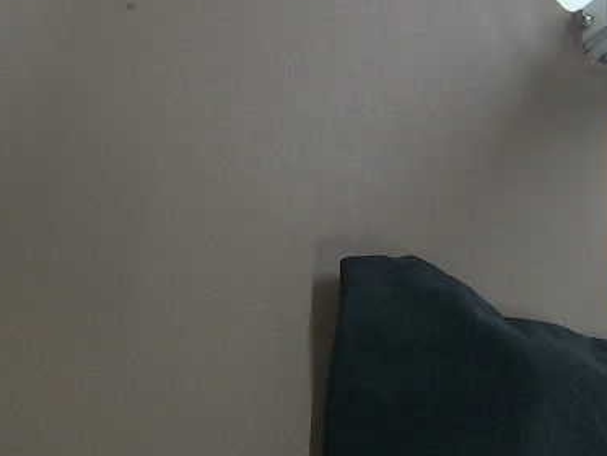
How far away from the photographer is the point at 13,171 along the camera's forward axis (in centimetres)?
27.7

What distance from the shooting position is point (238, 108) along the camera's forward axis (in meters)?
0.325

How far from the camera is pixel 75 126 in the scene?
292mm

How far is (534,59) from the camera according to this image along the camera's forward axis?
420 millimetres

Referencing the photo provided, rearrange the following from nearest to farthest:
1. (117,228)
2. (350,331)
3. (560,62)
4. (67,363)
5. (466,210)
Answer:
1. (67,363)
2. (117,228)
3. (350,331)
4. (466,210)
5. (560,62)

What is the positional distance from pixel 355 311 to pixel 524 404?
9.1 centimetres

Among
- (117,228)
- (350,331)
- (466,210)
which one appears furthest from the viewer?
(466,210)

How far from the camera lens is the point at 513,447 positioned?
1.053 feet

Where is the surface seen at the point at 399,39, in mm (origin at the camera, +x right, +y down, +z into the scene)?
(49, -95, 380)

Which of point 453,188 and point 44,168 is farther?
point 453,188

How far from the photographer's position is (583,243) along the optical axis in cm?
38.9

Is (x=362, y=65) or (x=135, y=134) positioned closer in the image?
(x=135, y=134)

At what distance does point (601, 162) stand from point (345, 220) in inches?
6.92

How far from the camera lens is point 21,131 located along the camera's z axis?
0.283m

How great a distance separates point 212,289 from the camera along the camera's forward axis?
294 mm

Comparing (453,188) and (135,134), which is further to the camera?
(453,188)

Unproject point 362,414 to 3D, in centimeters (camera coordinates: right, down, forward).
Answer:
(2.3, 7.3, 29.8)

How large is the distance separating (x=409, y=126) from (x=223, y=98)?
9.4 centimetres

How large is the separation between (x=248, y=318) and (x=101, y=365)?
0.057 metres

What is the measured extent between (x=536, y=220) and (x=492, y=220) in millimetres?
29

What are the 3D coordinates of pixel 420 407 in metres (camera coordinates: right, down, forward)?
(0.048, 0.073, 0.308)

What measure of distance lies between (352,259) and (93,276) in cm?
10.3

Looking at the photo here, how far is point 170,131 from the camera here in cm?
30.8
